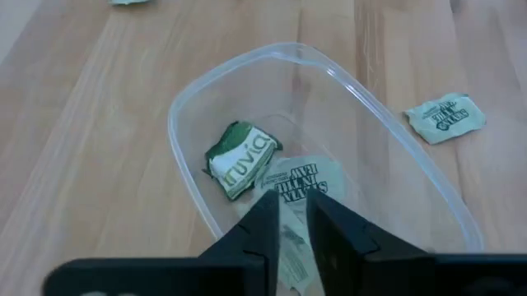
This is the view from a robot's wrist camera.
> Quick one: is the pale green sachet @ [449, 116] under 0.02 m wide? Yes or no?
No.
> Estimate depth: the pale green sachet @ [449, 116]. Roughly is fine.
7 in.
